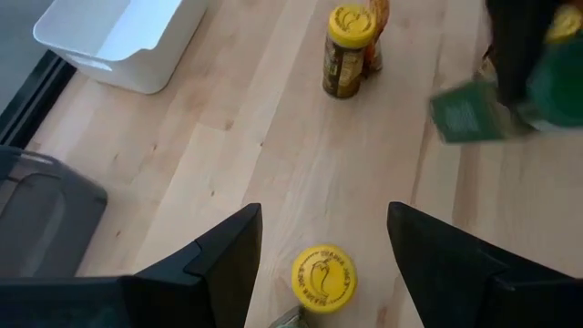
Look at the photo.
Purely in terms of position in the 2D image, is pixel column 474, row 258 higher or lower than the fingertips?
Pixel column 474, row 258 is lower in the 2D image.
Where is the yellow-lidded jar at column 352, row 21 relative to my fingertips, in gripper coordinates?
Go 4.8 centimeters to the right, 9.2 centimeters up and 23.0 centimeters forward.
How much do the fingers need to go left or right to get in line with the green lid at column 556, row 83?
Estimate: 11.2 centimeters to the right.
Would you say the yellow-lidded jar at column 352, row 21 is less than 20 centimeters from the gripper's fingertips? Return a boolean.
false
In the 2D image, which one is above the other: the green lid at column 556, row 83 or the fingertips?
The green lid at column 556, row 83 appears above the fingertips in the 2D image.
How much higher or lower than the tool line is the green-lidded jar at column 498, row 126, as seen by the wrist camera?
2.2 centimeters up.
